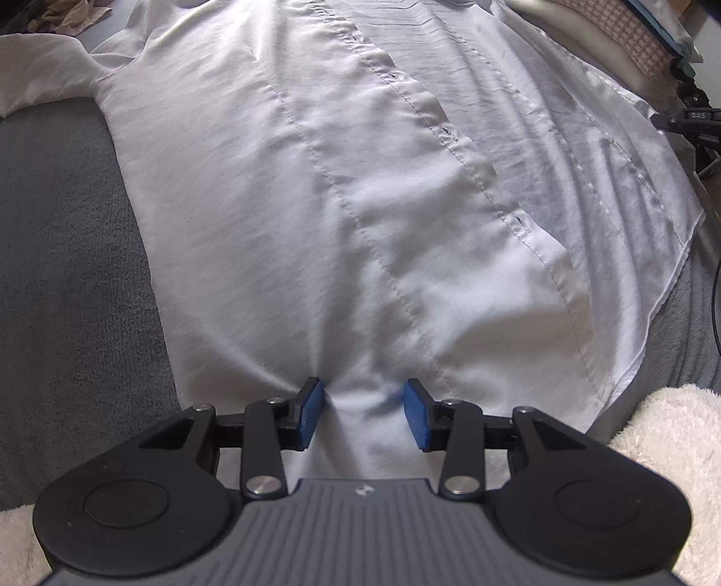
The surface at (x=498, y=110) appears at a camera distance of 0.222 m.
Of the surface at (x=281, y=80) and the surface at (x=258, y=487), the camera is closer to the surface at (x=258, y=487).
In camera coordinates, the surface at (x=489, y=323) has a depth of 0.170 m.
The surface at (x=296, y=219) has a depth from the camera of 0.168 m.
